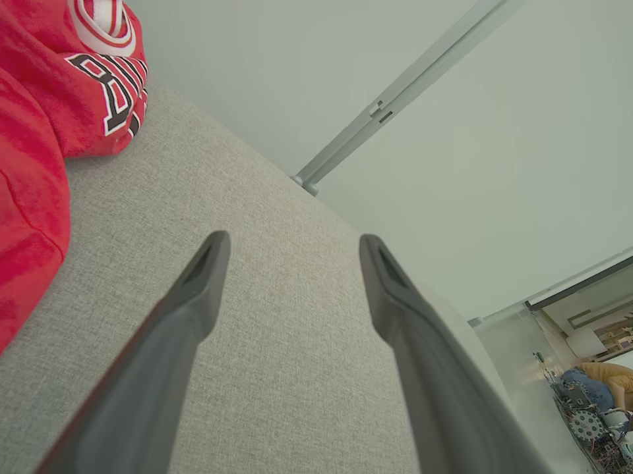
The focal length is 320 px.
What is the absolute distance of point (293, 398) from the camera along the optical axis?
0.228m

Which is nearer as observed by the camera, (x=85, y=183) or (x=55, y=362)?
(x=55, y=362)

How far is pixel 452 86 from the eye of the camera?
67.8 centimetres

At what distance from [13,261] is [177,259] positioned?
0.095 metres

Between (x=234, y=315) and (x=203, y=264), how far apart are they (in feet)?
0.505

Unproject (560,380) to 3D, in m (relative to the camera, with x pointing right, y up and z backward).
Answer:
(1.785, -1.059, -2.487)

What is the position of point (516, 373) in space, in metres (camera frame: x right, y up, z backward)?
(1.322, -0.907, -2.243)

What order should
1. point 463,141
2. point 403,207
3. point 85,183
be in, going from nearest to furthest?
point 85,183, point 463,141, point 403,207

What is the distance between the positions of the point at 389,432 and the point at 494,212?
801 mm

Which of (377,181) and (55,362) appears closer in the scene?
(55,362)

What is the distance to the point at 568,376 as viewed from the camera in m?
2.465

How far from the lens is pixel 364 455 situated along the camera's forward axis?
0.251 m

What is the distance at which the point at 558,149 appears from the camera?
0.800 m

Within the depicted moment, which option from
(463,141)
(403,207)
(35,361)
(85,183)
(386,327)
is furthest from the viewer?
(403,207)

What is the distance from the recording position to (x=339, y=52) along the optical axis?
1.980 ft

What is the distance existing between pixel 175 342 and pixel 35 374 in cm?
12.1

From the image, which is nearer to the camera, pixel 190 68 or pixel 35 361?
pixel 35 361

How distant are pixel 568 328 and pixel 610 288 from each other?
2.123 ft

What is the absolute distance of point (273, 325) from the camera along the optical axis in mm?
249

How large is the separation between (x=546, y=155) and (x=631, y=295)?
406.3 centimetres

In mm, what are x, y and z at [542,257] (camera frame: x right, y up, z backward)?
(706, -62, -1059)

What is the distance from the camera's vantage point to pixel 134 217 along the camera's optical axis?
0.682 feet

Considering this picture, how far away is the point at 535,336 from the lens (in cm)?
325.3
